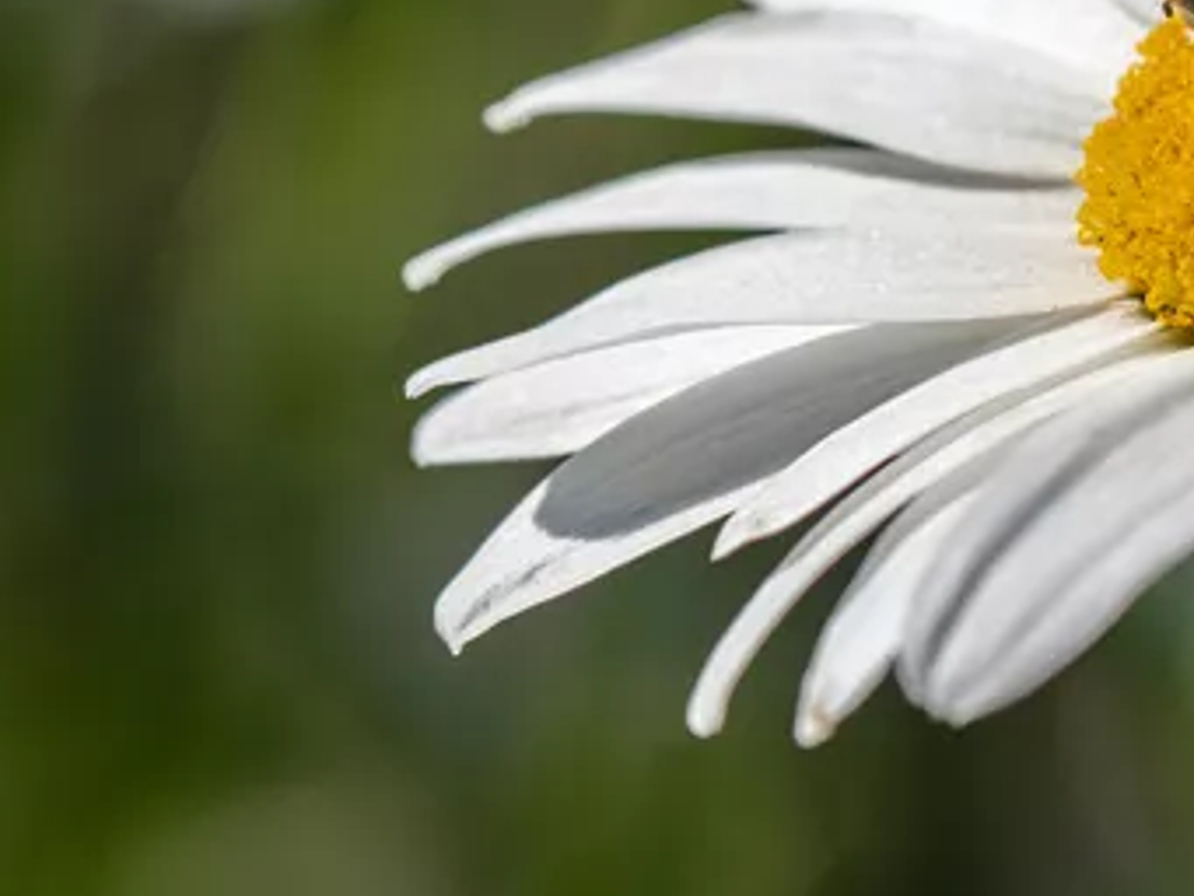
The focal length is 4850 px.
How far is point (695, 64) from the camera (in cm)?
16.9
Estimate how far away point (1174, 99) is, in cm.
15.5
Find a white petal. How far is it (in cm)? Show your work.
Position in the image: (807, 288)
Edge pixels: (414, 379), (1094, 260)
Size in the image = sqrt((1094 - 414)**2 + (379 - 260)**2) = 690 px
True size ~ 2.2 cm
Depth = focal length * true size / size in the image = 4850 * 2.2 / 690 = 15.5 cm
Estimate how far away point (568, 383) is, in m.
0.153
